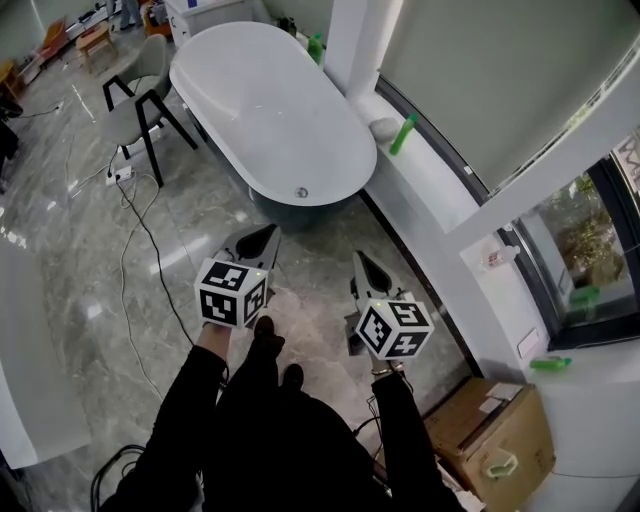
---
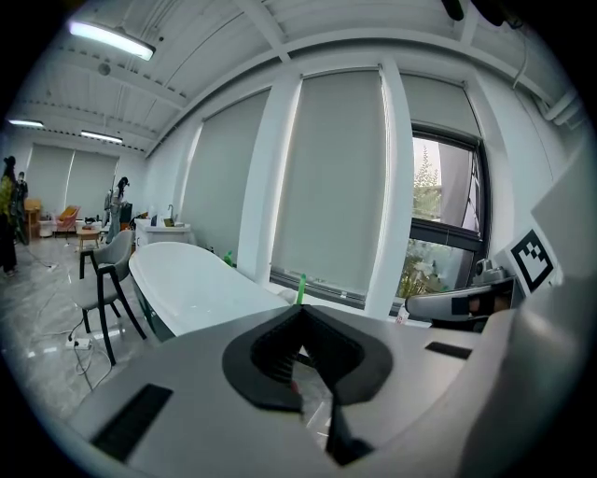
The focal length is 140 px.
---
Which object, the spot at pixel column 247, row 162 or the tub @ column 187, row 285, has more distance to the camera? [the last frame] The spot at pixel column 247, row 162
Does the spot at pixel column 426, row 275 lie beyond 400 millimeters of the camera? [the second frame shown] Yes
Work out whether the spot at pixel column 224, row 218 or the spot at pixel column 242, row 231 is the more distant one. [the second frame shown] The spot at pixel column 224, row 218
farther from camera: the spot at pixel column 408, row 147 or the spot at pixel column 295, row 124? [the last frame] The spot at pixel column 295, row 124
